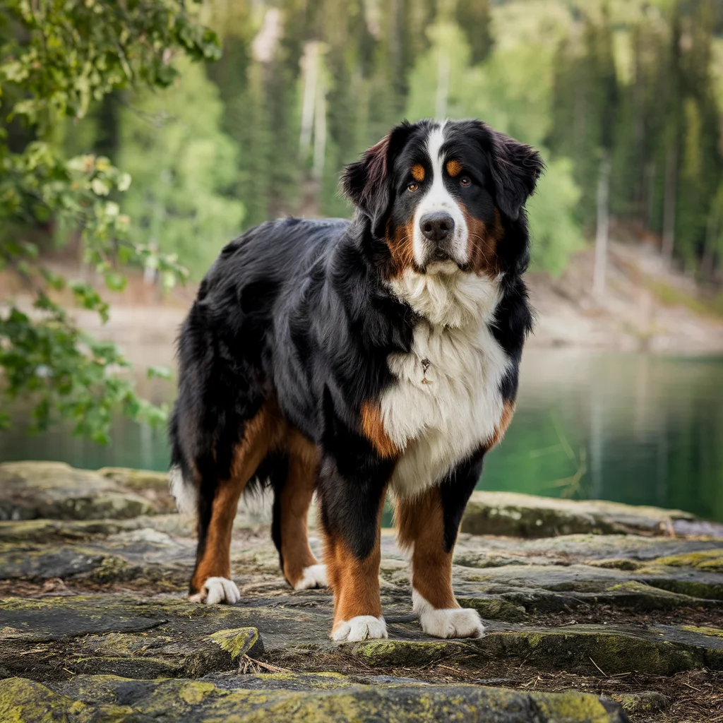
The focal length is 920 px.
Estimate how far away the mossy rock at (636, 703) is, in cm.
268.4
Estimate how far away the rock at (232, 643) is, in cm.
288.7
